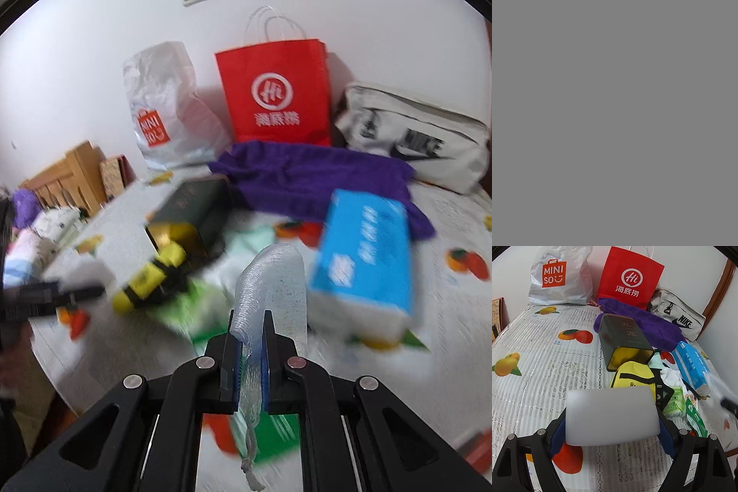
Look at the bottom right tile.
Between the white foam block at pixel (610, 412) and the grey Nike bag at pixel (676, 316), the nearer to the camera turns out to be the white foam block.
The fruit-print bed cover at pixel (538, 378) has a depth from the camera of 163 mm.
The picture puts pixel (628, 340) at a depth of 192 mm.
The depth gap between the blue tissue pack at pixel (691, 363) and the farther red paper bag at pixel (629, 278) is 97 mm.
Ranking the dark tin box at pixel (625, 337) and pixel (634, 284) by depth, the farther comes out as pixel (634, 284).
